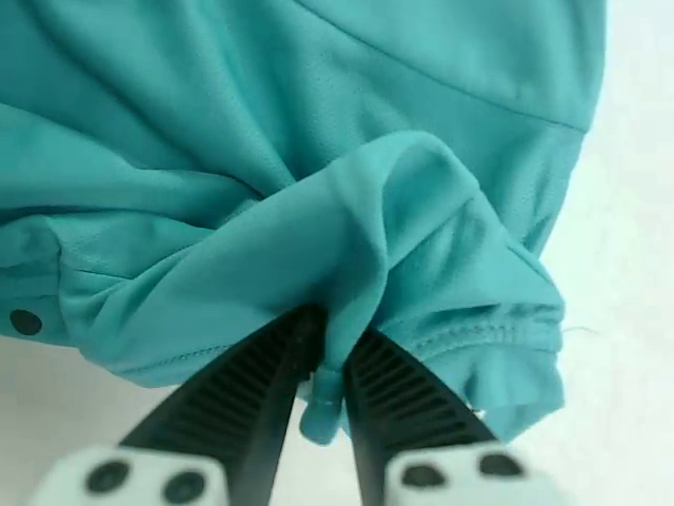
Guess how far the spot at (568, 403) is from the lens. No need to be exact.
Approx. 18 centimeters

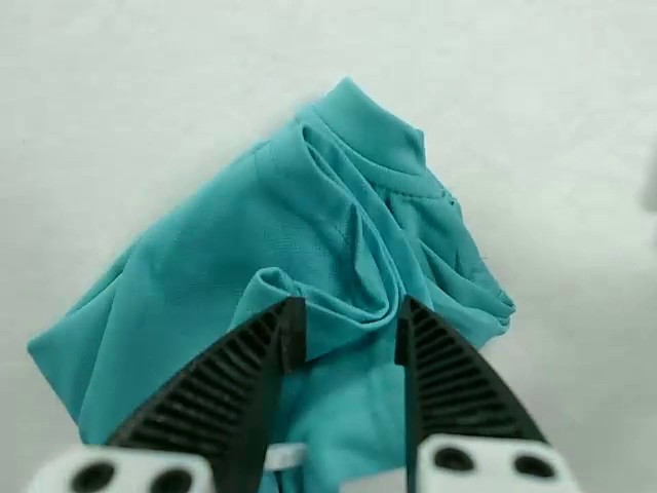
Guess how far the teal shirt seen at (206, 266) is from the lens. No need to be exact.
Approx. 17 centimeters

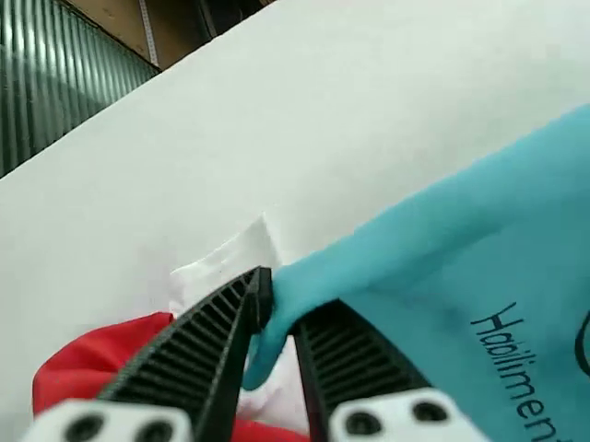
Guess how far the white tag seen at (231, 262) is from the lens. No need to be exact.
Approx. 32 centimeters

